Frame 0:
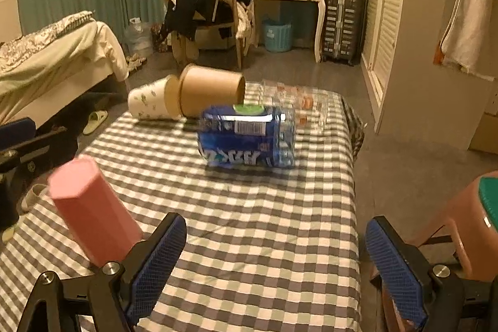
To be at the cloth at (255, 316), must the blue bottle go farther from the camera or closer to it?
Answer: Closer
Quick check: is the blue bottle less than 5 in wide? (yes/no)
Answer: Yes
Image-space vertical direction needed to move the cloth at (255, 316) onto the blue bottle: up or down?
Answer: Up
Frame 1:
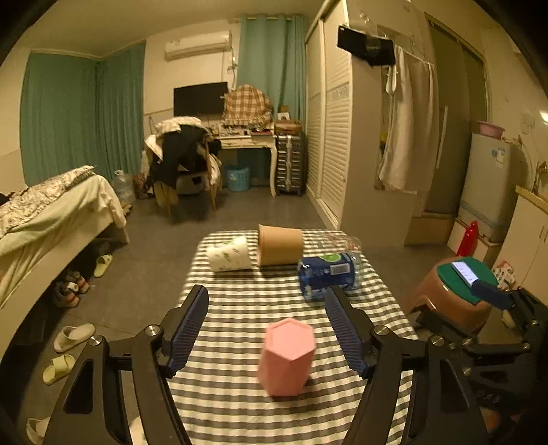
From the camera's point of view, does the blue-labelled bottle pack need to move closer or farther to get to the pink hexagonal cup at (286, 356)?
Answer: Closer
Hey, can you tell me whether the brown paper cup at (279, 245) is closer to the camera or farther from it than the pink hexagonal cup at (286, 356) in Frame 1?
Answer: Farther
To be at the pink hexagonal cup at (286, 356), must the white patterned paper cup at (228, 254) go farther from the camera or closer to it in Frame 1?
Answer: Closer
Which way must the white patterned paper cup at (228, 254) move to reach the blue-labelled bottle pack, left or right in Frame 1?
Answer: Right
